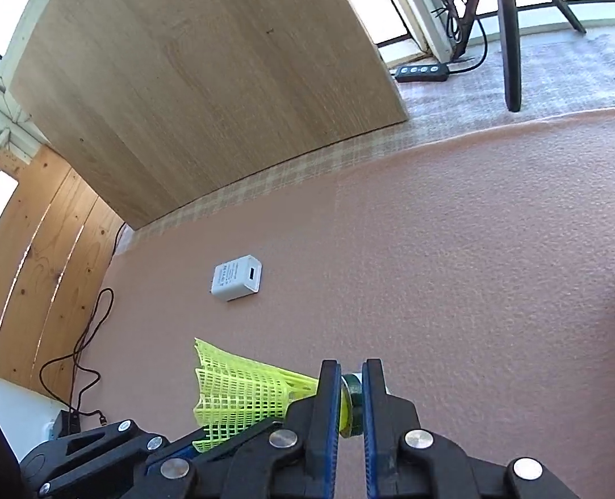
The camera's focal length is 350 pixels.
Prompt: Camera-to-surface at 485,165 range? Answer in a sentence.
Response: The camera is separated from the surface at 485,165 by 25.9 centimeters.

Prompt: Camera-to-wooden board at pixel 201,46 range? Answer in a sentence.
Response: The camera is separated from the wooden board at pixel 201,46 by 33.2 centimeters.

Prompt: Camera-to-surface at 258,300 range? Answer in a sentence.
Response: The camera is separated from the surface at 258,300 by 33.3 centimeters.

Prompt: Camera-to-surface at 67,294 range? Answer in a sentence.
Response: The camera is separated from the surface at 67,294 by 57.3 centimeters.

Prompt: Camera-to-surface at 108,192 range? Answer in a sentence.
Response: The camera is separated from the surface at 108,192 by 57.3 centimeters.

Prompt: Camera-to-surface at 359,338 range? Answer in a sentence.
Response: The camera is separated from the surface at 359,338 by 25.0 centimeters.

